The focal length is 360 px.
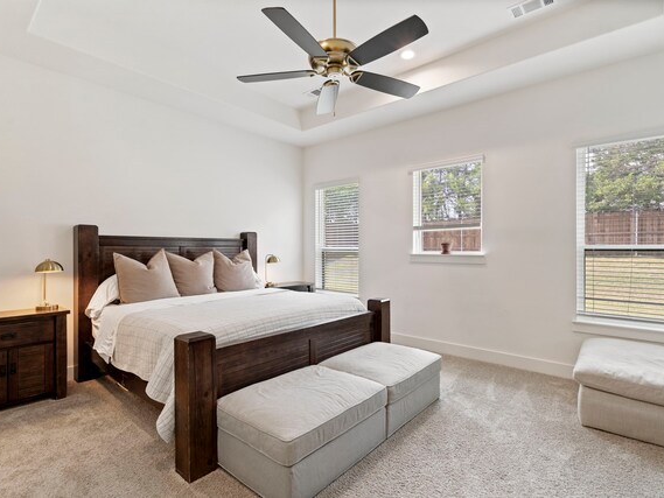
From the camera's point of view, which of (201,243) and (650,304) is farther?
(201,243)

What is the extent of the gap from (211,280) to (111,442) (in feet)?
6.12

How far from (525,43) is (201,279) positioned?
3.76 meters

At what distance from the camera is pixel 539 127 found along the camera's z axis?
3539 mm

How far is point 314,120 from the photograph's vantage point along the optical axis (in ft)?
15.7

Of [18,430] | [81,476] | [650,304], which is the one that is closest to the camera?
[81,476]

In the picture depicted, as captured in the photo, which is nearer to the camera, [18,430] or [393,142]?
[18,430]

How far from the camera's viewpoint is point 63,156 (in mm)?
3454

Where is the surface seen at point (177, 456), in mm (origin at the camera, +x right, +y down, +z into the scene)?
(-850, 1148, 2006)

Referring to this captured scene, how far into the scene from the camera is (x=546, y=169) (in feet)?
11.5

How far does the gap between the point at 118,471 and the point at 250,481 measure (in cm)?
80

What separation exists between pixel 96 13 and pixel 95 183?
1.51 m

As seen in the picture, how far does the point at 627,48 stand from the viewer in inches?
114

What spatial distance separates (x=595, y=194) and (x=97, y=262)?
15.7 ft

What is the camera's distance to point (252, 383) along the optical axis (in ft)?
7.53

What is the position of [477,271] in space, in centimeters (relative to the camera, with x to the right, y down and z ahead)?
(162, 25, 396)

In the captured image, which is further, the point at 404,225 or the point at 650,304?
the point at 404,225

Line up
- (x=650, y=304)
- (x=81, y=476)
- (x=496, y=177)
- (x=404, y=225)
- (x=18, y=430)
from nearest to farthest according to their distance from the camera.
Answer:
(x=81, y=476) → (x=18, y=430) → (x=650, y=304) → (x=496, y=177) → (x=404, y=225)

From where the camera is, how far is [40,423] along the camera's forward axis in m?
2.60

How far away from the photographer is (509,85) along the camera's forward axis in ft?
11.7

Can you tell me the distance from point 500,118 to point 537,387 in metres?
2.70

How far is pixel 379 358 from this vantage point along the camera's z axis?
272 centimetres

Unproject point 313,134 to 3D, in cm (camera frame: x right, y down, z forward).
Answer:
(-26, -163, 514)
